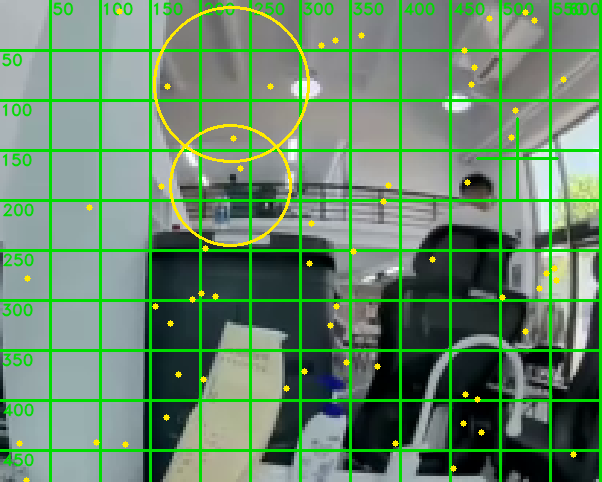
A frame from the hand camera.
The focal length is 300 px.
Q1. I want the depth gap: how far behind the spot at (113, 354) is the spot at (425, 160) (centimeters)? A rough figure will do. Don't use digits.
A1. six hundred ten centimetres

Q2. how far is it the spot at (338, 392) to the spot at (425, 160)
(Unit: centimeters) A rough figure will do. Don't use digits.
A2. six hundred eighty-one centimetres

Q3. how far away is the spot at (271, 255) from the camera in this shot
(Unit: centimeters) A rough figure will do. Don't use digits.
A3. seventy-four centimetres

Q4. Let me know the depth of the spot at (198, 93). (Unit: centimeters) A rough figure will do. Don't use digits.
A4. five hundred fifty-nine centimetres

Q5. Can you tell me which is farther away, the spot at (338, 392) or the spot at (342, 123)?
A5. the spot at (342, 123)

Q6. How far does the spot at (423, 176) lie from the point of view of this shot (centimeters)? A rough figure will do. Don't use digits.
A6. six hundred fifty-three centimetres

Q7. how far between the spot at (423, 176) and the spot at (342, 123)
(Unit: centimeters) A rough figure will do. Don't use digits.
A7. one hundred eighty-eight centimetres

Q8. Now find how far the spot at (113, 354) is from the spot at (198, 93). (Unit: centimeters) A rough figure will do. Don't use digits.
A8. six hundred sixteen centimetres

